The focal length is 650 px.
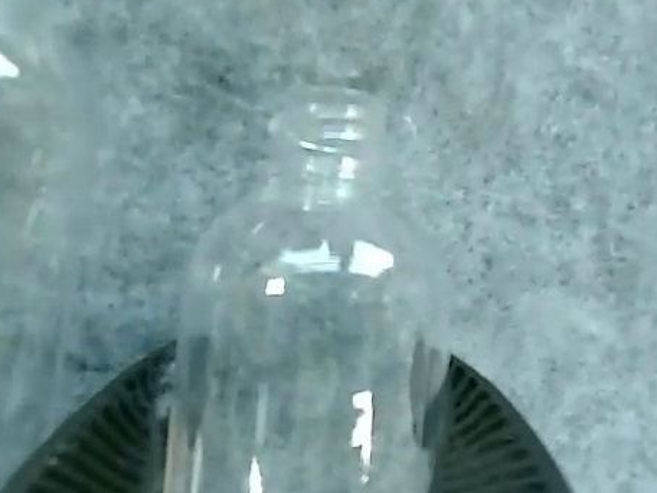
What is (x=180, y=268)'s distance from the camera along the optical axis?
0.412 ft

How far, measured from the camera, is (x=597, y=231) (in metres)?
0.149

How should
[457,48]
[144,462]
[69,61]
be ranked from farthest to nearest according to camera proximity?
[457,48]
[69,61]
[144,462]

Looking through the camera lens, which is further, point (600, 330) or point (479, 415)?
point (600, 330)

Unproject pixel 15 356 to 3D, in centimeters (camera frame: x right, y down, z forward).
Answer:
(-5.8, 2.0, 11.8)

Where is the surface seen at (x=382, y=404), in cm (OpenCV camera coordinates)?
(1.0, 3.0, 12.3)

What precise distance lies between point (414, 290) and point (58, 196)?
71mm

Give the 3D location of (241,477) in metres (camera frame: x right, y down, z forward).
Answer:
(-0.016, 0.041, 0.116)

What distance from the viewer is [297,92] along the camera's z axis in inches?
5.21

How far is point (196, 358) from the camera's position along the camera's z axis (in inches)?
4.59

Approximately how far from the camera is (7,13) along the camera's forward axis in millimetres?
119

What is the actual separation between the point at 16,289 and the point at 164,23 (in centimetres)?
5.8

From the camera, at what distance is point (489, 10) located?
0.144m

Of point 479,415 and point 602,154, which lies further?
point 602,154

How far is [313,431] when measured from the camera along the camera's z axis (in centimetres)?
11.9

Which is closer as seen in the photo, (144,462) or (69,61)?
(144,462)

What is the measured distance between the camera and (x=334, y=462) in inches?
4.73

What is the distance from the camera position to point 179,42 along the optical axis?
12.7cm

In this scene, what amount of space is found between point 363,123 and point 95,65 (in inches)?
2.14

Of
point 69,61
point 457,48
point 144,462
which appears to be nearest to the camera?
point 144,462

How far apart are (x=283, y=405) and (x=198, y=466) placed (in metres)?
0.018

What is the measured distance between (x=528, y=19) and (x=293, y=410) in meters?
0.098

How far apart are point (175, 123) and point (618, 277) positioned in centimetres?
10.3
